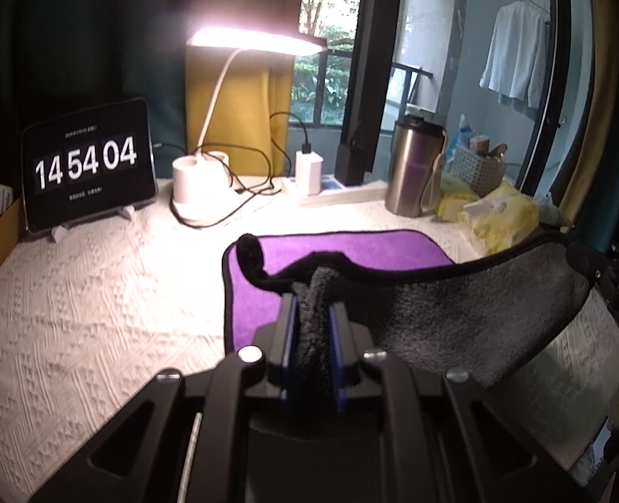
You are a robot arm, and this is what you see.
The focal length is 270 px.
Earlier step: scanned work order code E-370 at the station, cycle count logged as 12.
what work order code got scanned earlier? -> The scanned work order code was E-370.
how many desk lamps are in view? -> There is one desk lamp.
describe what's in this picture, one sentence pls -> Two black grippers hold a dark cloth with a purple patch underneath on a cloth-covered table, with a digital clock display, a lamp, a tumbler and a basket behind.
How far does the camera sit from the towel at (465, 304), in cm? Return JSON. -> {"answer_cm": 14.7}
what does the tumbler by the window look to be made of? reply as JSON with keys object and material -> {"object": "tumbler", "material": "metal"}
